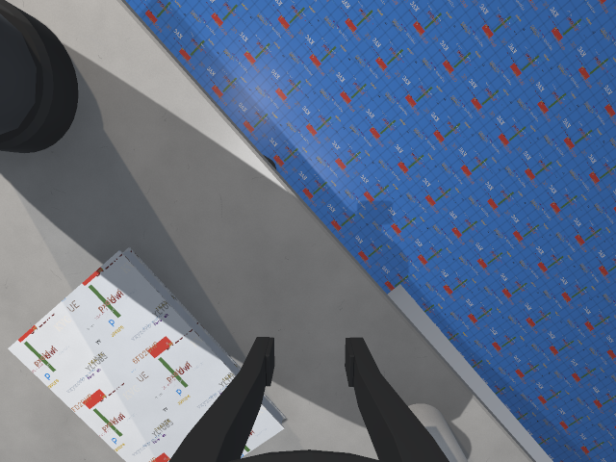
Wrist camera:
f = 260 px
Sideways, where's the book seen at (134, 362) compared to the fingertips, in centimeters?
left 13.1 cm
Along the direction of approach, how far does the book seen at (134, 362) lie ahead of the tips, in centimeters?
5.8 cm
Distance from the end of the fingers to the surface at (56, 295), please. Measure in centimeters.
20.6 cm
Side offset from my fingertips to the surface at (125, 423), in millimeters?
left 144 mm
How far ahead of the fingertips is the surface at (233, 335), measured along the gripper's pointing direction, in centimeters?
6.7 cm
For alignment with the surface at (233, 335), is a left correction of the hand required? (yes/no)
yes
